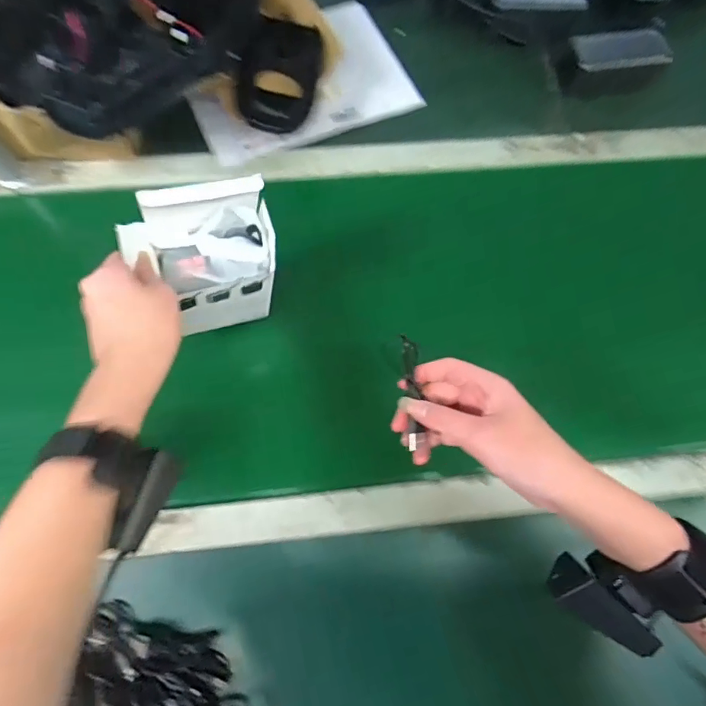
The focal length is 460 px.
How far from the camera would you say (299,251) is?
1.920ft

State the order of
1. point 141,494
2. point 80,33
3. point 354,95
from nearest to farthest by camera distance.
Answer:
point 141,494 → point 80,33 → point 354,95

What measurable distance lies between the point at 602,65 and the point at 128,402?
72.0cm

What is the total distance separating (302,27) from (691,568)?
665mm

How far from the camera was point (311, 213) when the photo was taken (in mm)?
577

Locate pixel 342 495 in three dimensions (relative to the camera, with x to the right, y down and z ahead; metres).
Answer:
(-0.011, 0.148, 0.475)

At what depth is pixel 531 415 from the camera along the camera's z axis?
301mm

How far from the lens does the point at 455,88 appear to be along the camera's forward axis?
656 mm

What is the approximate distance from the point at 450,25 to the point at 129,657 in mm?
884

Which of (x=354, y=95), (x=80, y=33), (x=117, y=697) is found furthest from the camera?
(x=354, y=95)

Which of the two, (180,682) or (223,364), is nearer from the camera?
(180,682)

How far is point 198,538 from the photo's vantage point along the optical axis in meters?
0.44

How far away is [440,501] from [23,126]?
1.857ft

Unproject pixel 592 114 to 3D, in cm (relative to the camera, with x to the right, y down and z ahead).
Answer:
(37.8, -37.5, 72.2)

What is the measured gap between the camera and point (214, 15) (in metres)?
0.51

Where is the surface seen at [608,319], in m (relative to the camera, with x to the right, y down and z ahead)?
(0.447, -0.059, 0.803)

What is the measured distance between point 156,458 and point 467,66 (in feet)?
2.21

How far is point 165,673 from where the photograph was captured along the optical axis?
0.40 meters

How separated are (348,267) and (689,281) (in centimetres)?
62.6

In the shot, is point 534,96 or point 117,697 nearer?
point 117,697

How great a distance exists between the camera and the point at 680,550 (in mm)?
262

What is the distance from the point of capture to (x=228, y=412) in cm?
58.2

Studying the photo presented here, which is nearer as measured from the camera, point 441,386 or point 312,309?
point 441,386
